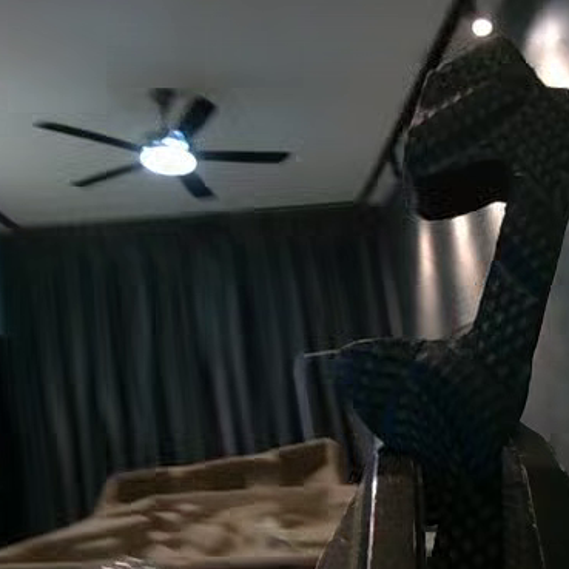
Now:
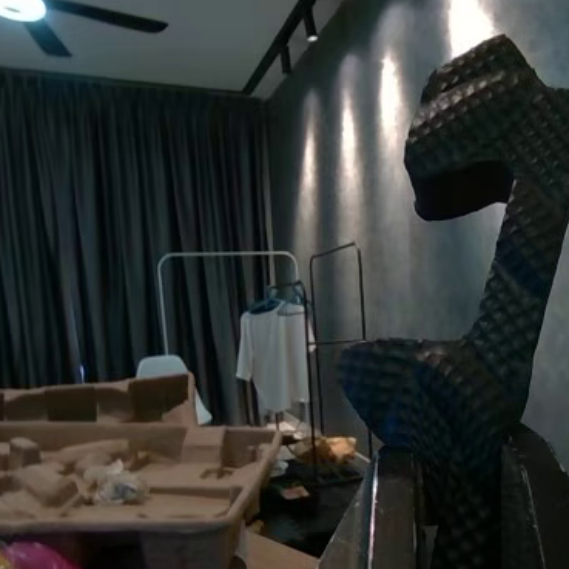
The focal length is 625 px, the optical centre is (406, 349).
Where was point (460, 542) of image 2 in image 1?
on the gripper
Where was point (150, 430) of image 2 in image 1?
[296, 493]
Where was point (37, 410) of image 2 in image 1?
[198, 484]
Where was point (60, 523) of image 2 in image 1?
[220, 561]
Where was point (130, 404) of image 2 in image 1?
[276, 471]
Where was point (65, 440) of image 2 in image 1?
[223, 505]
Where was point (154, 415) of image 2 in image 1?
[298, 479]
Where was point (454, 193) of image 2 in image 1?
on the gripper
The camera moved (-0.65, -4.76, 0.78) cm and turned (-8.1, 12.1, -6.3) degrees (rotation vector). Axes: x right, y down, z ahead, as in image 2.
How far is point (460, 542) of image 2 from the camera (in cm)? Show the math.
Match in image 1: it moves with the camera, so can't triangulate
Depth ≈ 8.9 cm
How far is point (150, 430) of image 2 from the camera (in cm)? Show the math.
Match in image 1: (296, 493)
Lens distortion: small
Without the rotation = (296, 493) rotated by (8.1, -12.1, 6.3) degrees = (145, 388)
Parallax in y = 388 - 430 = -42 px
Pixels from centre = 388 - 349 = 39 px
Depth = (focal length · move down - pixels from centre · move ahead) / parallax = (625 · (-4.76) - 39 · 0.78) / (-42) = (-2975 - 30.42) / (-42) = -3005.42 / (-42) = 71.6 cm
